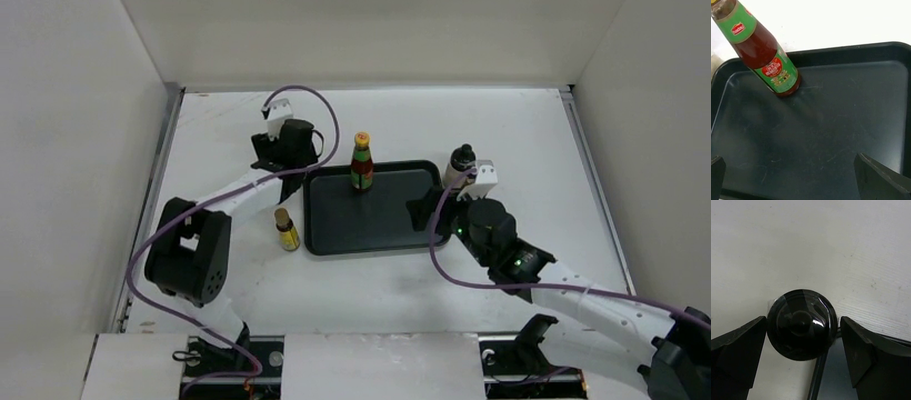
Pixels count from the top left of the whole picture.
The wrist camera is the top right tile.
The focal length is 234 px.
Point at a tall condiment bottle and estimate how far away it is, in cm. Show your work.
Position in the image: (761, 48)
Opposite edges: (733, 47), (761, 24)
Size in the image = √((761 − 733)² + (47 − 24)²) = 36 px
Real size ≈ 4.3 cm
Distance = focal length × real size / size in the image = 234 × 4.3 / 36 = 27.9 cm
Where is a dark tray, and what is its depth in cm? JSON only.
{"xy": [843, 140], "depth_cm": 30.9}
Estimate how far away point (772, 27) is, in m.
0.444
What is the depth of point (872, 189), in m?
0.114
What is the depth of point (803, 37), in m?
0.403
